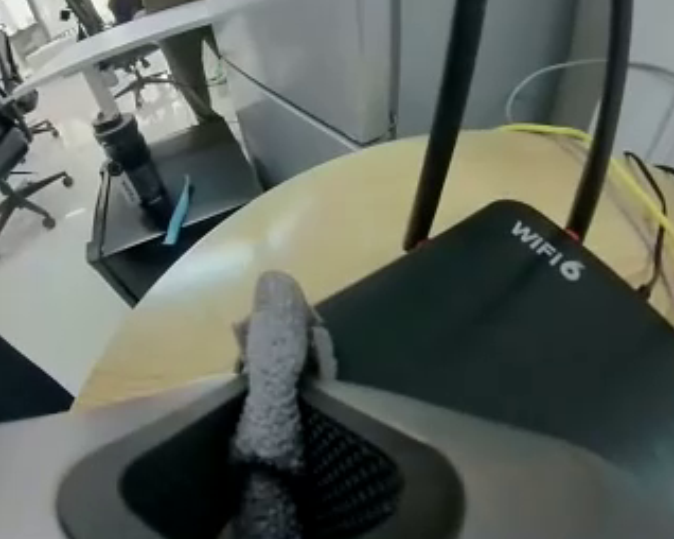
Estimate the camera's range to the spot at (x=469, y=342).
About 12.7 centimeters from the camera.
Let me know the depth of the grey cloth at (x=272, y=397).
9.6 centimeters, roughly.
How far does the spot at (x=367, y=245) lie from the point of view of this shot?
I'd say 21.5 centimeters.
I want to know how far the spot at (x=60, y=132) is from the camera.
It's roughly 190.9 centimeters from the lens.
